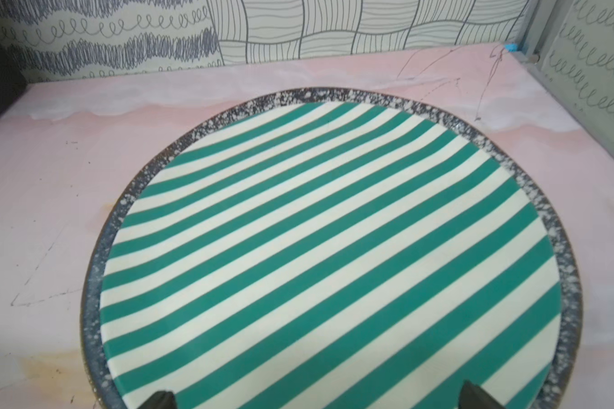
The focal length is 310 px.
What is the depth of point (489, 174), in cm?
20.5
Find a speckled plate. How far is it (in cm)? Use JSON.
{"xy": [333, 263], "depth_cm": 17.7}
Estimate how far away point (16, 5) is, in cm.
33.7
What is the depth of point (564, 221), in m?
0.20
